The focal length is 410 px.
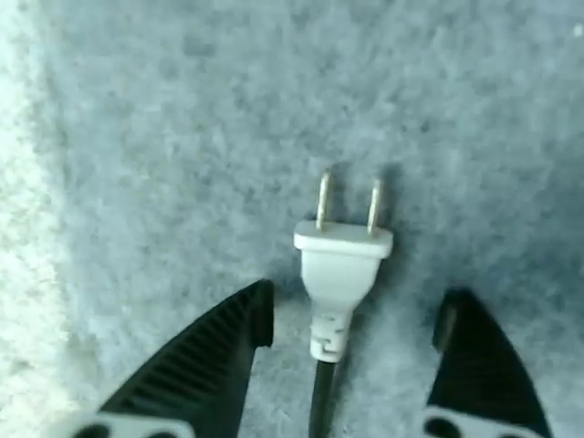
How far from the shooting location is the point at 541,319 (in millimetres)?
119

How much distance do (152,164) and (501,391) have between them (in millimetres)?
107

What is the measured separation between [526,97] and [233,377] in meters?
0.09

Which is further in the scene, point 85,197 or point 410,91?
point 85,197

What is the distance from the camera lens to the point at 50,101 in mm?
121

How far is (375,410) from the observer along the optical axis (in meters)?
0.14

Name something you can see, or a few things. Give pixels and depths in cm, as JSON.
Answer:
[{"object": "white two-prong plug", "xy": [341, 260], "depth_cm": 11.5}, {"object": "grey carpet", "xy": [183, 109], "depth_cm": 11.5}]

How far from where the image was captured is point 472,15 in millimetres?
94

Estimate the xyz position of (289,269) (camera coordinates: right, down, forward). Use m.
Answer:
(-0.004, 0.016, 0.128)

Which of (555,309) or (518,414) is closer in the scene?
(518,414)

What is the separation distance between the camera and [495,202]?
0.11m

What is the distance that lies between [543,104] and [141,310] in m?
0.14

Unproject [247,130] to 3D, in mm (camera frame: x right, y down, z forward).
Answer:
(-15, -24, 114)

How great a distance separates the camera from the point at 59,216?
13.5 cm

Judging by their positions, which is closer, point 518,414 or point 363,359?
point 518,414

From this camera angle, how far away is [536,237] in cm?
11.1

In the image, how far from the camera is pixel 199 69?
0.11m

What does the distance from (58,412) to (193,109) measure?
0.475ft
